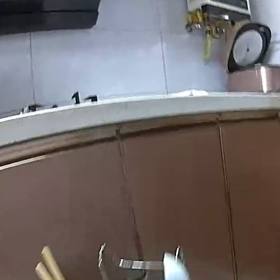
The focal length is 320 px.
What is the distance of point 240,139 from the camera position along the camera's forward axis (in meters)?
0.859

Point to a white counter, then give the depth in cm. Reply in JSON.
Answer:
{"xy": [158, 109], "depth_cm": 70.6}

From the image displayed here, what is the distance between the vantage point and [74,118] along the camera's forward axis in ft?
1.975

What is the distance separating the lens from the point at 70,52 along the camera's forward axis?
1.211 metres

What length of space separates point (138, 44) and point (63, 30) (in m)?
0.339

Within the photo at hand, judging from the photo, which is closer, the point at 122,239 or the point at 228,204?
the point at 122,239

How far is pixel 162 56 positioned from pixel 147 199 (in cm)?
90.7

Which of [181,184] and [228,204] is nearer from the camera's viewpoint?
[181,184]

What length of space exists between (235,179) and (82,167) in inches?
17.34

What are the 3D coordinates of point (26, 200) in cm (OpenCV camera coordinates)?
(-20.9, 9.6, 54.9)

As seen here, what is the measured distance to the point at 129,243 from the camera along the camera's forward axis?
0.659m

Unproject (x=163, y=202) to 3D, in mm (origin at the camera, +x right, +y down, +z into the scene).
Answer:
(53, 142, 712)

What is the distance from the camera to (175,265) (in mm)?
222

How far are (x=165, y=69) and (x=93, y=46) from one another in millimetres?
362

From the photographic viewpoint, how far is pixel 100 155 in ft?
2.085

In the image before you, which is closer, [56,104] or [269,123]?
[269,123]

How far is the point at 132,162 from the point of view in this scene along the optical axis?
674mm

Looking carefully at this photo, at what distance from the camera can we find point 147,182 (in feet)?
2.267
